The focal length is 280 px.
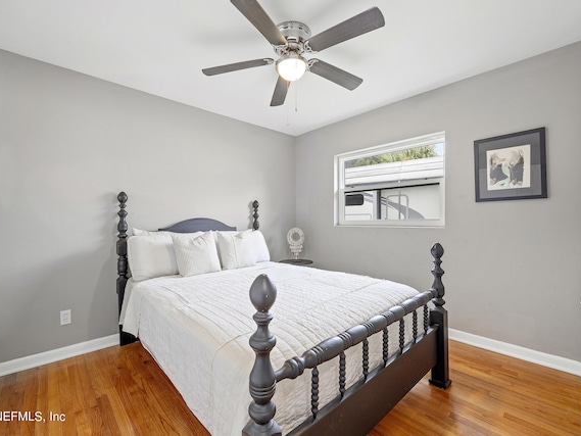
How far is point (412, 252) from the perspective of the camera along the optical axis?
3109 mm

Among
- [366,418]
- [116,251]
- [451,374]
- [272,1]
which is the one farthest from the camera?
[116,251]

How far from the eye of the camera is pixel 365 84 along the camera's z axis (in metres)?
2.80

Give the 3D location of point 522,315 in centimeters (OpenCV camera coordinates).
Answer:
(195, 82, 245)

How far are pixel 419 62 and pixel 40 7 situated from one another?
2779 millimetres

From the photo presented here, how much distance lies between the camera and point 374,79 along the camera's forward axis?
2694mm

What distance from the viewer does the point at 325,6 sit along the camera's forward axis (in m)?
1.77

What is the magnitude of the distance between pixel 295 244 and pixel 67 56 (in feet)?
10.3

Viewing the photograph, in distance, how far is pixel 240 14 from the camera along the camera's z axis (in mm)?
1816

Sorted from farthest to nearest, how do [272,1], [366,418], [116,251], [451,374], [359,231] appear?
[359,231] → [116,251] → [451,374] → [272,1] → [366,418]

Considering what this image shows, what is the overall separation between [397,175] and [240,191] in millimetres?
1988

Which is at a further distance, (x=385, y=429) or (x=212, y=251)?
(x=212, y=251)

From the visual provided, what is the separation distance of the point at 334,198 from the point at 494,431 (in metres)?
2.79

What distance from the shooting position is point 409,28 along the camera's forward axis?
78.3 inches

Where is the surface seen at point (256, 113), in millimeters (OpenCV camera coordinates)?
(-432, -1312, 3513)

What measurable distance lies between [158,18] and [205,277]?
6.52ft

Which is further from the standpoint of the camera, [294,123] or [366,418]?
[294,123]

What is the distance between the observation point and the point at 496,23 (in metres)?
1.99

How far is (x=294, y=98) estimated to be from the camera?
10.1 feet

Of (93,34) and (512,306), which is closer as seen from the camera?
(93,34)

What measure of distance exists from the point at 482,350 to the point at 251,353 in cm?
243

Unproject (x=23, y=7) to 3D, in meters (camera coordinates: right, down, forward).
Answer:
(-1.70, -1.34, 1.72)

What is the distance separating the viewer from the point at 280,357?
3.81ft
